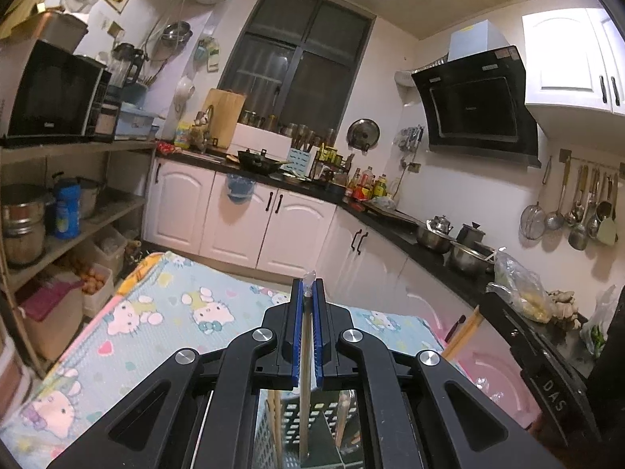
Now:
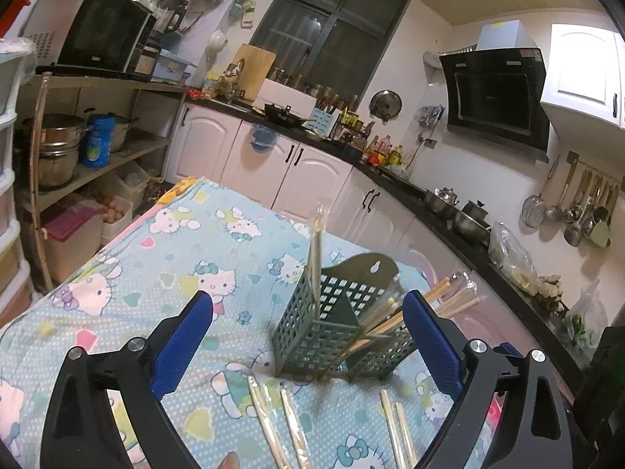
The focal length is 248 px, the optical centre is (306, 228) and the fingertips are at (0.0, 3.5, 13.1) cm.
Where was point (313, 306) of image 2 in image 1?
[274, 450]
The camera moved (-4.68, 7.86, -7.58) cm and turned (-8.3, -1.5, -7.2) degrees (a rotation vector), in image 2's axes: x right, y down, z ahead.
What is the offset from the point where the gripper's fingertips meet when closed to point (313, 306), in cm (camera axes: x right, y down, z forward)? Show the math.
Same point in image 1: (274, 450)
Lens distortion: too large to triangulate
Estimated depth ≈ 22.9 cm
Right of the camera ≈ 0.7 cm
Down from the camera ≈ 7.4 cm
Offset = (right, down, depth) - fingertips = (0.7, 7.4, 22.9) - (0.0, 3.5, 13.1) = (0.7, 3.9, 9.8) cm
Between the fingers? no
